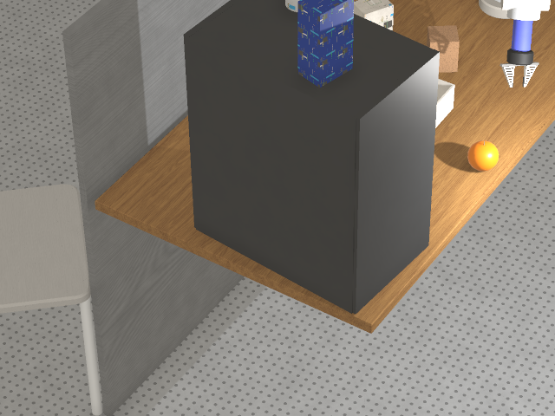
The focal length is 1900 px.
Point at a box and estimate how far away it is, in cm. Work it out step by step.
Location: (446, 45)
Endpoints: (442, 26), (444, 72)
Size in the image = sqrt((444 - 442)^2 + (72 - 26)^2) = 46 px
Actual size: about 11.7 cm
Depth = focal length * actual size / size in the image = 1900 * 11.7 / 46 = 483.3 cm
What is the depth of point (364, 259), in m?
4.136
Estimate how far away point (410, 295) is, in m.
5.357
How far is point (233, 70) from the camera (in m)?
4.014
